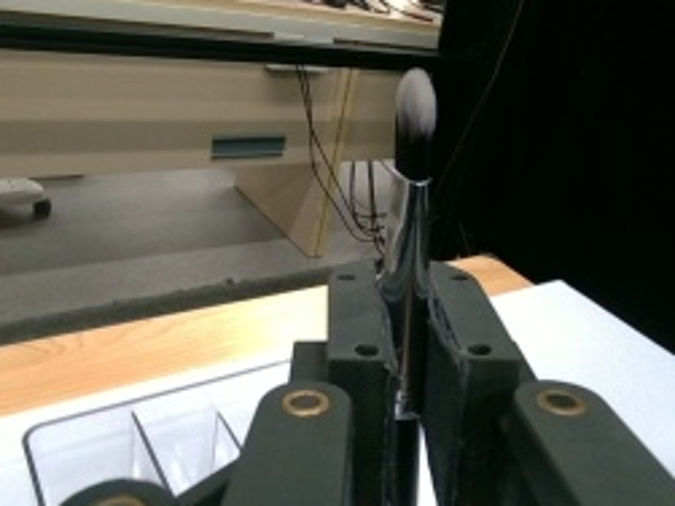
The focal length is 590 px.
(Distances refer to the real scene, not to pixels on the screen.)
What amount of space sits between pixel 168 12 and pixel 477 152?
0.81 metres

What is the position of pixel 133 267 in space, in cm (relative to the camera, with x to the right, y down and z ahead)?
(-57.6, 4.2, 164.6)

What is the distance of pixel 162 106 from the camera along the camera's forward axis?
1.40m

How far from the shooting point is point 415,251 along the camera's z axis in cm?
9.5

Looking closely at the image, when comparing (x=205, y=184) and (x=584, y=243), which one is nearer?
(x=584, y=243)

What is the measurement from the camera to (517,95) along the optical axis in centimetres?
149.9

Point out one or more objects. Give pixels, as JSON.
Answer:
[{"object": "brush", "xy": [412, 130]}]

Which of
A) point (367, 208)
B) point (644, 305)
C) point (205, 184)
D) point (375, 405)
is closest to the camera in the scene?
point (375, 405)

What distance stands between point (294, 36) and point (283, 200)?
24.77 inches

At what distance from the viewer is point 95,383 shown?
417 mm

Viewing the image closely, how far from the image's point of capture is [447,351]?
84 mm

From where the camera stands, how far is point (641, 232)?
1.32 meters

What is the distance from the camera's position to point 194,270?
169.3 cm

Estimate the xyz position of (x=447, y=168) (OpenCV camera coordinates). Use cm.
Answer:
(29.2, -22.3, 155.9)

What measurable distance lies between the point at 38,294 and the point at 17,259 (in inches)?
7.22

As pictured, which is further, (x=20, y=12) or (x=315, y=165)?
(x=315, y=165)

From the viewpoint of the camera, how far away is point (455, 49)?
1464mm

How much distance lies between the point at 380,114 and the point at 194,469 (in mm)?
1619
